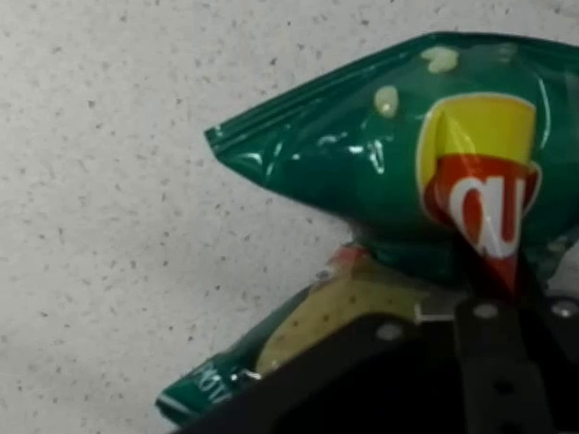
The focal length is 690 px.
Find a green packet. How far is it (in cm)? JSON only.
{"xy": [401, 174], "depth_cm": 15.6}
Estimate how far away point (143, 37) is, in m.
0.24
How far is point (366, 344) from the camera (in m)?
0.12
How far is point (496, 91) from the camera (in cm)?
15.3
